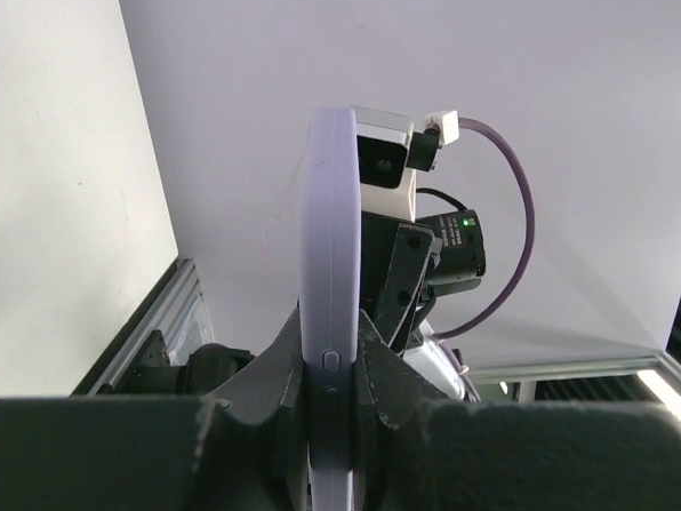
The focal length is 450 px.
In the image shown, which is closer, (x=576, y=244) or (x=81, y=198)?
(x=81, y=198)

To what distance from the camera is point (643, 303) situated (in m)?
0.870

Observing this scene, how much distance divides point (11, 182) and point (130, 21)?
395mm

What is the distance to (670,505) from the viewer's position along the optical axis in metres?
0.029

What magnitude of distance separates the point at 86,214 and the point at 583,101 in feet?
2.403

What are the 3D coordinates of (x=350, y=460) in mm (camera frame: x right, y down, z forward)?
(2, 47, 103)

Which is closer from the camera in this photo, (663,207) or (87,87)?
(87,87)

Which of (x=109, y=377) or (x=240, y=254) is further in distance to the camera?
(x=240, y=254)

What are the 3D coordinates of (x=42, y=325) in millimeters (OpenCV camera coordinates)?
(-275, 64, 406)

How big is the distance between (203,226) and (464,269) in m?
0.568

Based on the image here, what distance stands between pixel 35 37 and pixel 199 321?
519 millimetres

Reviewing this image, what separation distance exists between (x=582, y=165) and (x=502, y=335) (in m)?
0.354

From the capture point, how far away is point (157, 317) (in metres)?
0.649

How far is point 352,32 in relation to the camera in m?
0.677

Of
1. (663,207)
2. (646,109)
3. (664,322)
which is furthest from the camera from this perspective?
(664,322)

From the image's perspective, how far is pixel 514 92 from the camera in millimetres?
710

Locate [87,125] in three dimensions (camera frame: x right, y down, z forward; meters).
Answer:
(-0.291, -0.149, 0.510)

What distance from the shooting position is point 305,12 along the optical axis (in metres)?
0.666

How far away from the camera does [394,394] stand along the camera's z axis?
77 millimetres

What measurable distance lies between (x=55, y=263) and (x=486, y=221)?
655 mm

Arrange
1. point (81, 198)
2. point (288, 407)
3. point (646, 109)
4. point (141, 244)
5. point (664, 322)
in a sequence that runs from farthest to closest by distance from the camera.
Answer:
point (664, 322)
point (646, 109)
point (141, 244)
point (81, 198)
point (288, 407)

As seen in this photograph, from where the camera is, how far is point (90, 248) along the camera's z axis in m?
0.497

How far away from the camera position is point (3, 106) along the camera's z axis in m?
0.381
